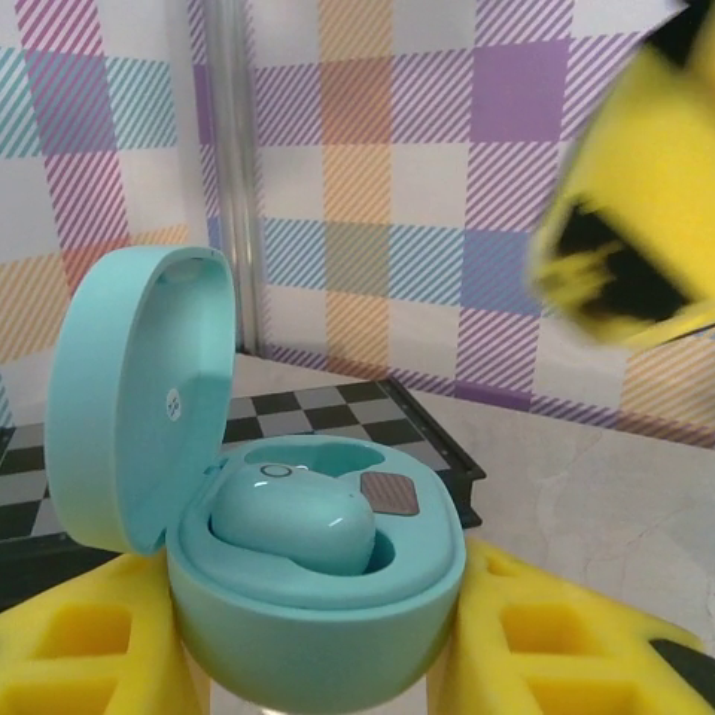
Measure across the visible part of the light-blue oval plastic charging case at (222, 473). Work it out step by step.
Physical size ≈ 5.6 cm
Edge pixels: (67, 314), (419, 675)
Size in the image = √((419 − 67)² + (675 − 314)²) = 504 px
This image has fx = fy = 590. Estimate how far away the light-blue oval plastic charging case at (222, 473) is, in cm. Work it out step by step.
Depth = focal length × physical size ÷ size in the image = 590 × 5.6 ÷ 504 = 6.6 cm
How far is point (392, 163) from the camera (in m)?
0.651
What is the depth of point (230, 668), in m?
0.066
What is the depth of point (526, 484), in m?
0.464
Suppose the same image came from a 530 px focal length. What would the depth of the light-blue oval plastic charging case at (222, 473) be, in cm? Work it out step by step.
Depth = focal length × physical size ÷ size in the image = 530 × 5.6 ÷ 504 = 5.9 cm
